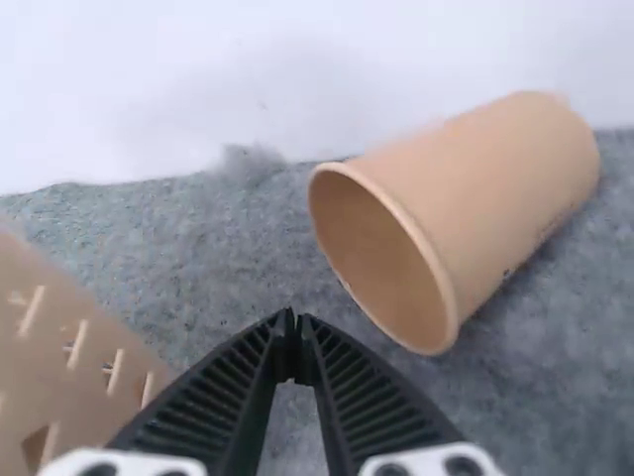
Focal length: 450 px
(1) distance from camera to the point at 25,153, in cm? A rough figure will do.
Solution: 31 centimetres.
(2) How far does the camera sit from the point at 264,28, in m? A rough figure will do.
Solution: 0.22 metres.
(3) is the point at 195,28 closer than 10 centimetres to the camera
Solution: No.
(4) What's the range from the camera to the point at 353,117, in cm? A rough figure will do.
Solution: 25 centimetres.
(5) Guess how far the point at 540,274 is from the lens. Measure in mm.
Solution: 176 millimetres.
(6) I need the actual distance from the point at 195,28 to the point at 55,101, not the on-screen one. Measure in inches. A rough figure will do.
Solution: 5 inches.
